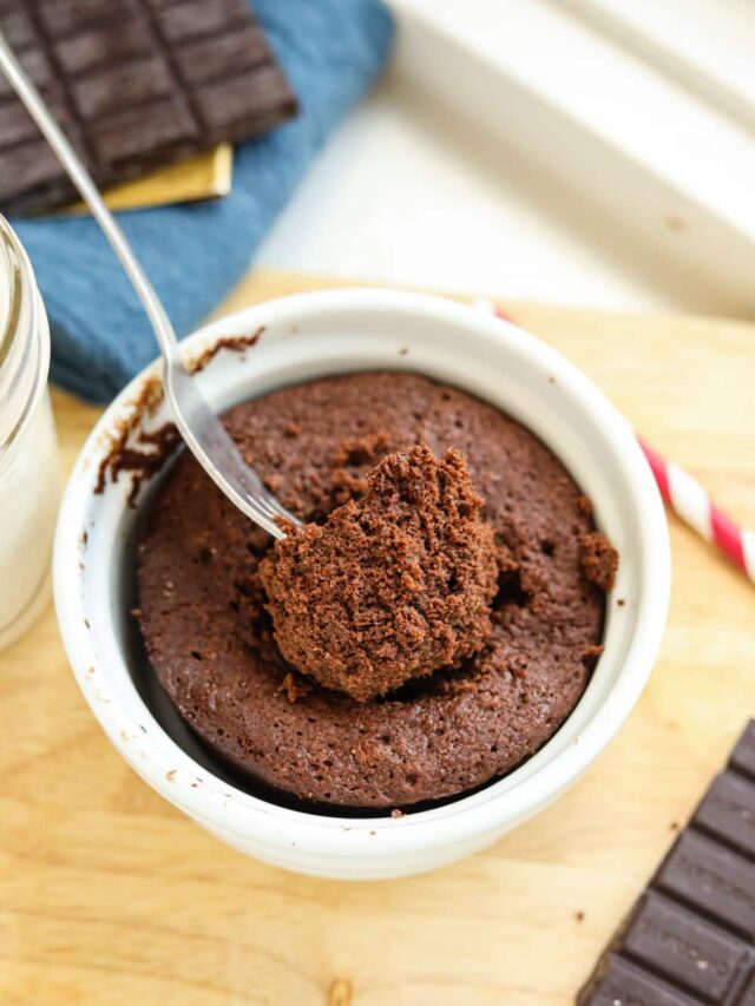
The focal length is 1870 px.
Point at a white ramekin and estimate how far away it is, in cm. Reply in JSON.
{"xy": [342, 350], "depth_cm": 30.6}
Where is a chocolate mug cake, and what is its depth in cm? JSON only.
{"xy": [409, 698], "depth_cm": 28.2}
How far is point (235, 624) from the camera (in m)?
0.287
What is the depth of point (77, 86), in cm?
35.9
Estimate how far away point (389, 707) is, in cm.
28.0
